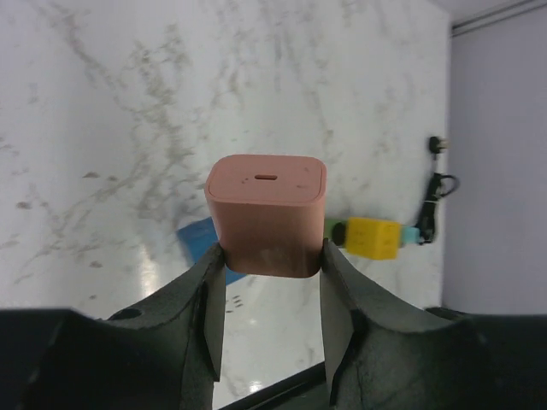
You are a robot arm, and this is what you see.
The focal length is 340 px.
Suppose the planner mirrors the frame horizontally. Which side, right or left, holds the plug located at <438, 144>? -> Left
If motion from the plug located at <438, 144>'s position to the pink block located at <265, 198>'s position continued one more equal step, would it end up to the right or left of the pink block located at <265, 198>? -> Left
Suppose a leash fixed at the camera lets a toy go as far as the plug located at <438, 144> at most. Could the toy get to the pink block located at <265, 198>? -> Yes
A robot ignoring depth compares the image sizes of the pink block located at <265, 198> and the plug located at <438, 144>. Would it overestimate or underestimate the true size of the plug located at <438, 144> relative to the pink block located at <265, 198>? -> Underestimate
